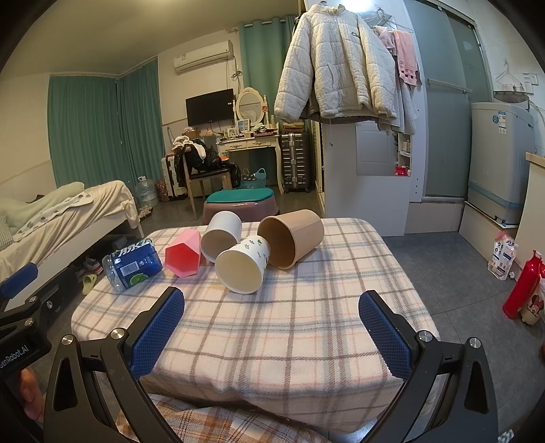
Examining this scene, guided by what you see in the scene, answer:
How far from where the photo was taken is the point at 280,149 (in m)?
2.318

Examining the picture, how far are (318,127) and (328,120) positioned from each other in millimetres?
877

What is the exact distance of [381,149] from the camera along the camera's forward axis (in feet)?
4.336

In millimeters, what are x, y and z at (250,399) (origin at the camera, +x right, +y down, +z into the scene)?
(-23, 182, 169)

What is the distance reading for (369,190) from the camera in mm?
1246

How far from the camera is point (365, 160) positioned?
1258mm

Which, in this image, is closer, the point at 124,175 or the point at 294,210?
the point at 294,210

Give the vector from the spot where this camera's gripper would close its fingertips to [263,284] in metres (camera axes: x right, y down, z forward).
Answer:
(-0.015, 0.049, 0.189)

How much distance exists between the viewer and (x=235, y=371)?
0.596 feet

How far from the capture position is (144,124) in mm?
2782

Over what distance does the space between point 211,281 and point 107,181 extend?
143.21 inches

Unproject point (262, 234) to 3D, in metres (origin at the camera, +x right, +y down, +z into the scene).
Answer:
(-0.018, 0.010, 0.358)

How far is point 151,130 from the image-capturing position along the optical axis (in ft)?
9.268

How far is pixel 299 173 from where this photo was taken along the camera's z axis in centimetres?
240.4

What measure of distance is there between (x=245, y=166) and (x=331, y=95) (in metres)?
1.952

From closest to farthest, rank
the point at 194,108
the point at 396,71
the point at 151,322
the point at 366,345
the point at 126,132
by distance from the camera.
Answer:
the point at 151,322 < the point at 366,345 < the point at 396,71 < the point at 194,108 < the point at 126,132

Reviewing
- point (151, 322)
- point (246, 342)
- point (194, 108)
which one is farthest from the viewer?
point (194, 108)

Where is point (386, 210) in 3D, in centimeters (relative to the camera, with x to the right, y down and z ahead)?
(78.0, -12.7, 128.9)

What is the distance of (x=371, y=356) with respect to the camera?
0.583 ft

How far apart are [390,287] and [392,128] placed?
1.152 m

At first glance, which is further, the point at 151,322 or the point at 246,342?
the point at 246,342

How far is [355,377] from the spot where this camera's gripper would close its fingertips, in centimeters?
14.2

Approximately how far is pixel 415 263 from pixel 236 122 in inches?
101.25

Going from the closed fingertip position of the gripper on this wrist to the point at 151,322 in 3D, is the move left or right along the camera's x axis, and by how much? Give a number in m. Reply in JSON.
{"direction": "left", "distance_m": 0.054}

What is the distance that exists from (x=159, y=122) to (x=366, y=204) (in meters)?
3.267

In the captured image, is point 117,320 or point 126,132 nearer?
point 117,320

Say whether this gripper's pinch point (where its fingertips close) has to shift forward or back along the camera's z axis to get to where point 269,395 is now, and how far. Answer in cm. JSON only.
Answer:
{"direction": "forward", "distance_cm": 3.5}
